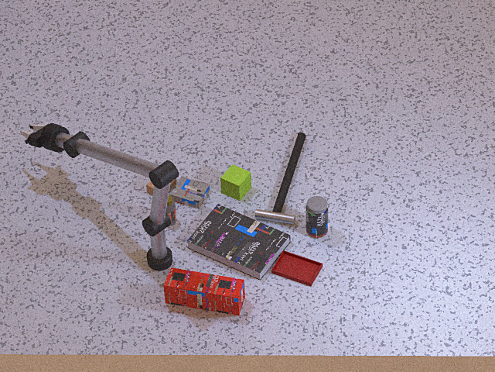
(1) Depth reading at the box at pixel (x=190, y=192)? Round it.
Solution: Around 5.4 m.
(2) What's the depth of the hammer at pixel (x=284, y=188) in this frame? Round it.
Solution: Around 5.4 m.
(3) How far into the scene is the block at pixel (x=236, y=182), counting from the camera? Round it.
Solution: Around 5.4 m.
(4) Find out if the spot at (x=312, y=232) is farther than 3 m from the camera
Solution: Yes.
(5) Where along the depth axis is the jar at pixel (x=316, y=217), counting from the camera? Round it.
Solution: Around 5.2 m.
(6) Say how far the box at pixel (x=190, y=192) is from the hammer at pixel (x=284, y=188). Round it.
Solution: Around 0.3 m.
